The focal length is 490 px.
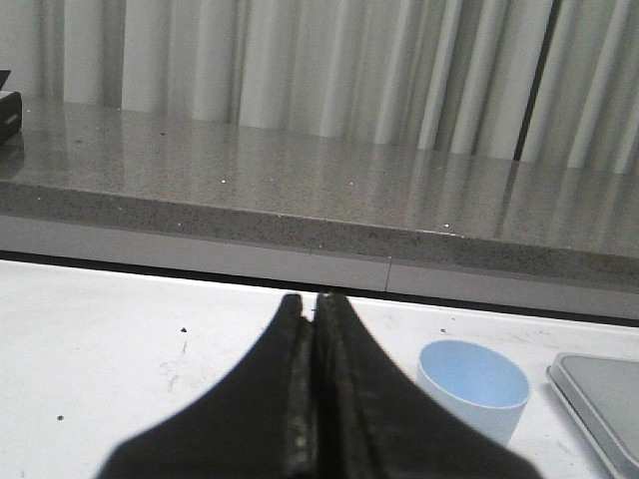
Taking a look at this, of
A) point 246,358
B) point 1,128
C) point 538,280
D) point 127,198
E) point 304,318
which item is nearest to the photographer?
point 246,358

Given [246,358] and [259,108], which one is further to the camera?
[259,108]

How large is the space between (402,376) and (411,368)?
1.360ft

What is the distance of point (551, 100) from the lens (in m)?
1.164

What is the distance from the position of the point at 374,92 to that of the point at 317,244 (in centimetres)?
67.6

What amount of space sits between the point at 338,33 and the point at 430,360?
89.6 centimetres

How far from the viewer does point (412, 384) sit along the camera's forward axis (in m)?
0.082

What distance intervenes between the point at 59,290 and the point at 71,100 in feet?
2.587

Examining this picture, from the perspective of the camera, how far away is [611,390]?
1.362ft

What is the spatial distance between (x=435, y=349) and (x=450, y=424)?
0.315 m

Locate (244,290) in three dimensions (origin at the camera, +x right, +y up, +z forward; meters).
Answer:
(-0.091, -0.088, 0.583)

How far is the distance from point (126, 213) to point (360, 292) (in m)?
0.297

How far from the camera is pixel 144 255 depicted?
591 mm

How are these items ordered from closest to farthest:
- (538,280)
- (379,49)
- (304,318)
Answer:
(304,318)
(538,280)
(379,49)

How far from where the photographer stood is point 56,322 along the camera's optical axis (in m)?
0.471

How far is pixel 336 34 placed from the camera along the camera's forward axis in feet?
3.602

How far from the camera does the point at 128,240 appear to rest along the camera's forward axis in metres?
0.584

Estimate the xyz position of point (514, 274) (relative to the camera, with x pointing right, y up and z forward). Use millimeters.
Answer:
(237, -70, 599)

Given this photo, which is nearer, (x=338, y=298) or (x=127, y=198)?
(x=338, y=298)

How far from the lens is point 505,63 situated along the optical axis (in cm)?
113.7

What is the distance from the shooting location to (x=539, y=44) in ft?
3.640

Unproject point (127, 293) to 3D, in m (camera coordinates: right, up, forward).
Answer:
(-0.212, -0.084, 0.540)

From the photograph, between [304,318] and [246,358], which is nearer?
[246,358]
